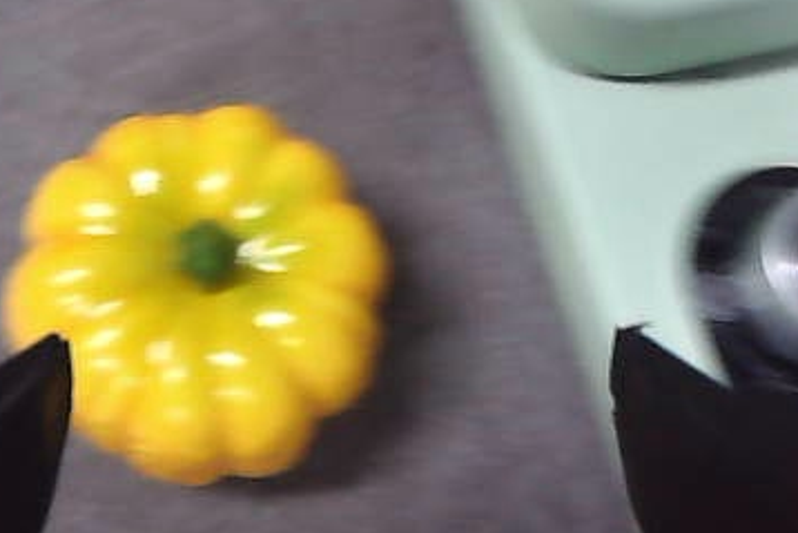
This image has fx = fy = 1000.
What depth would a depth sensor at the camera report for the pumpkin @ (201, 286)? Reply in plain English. About 8.1in.
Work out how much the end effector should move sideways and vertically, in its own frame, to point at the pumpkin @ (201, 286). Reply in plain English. It's 1.2in to the left and 1.3in down in the gripper's frame.
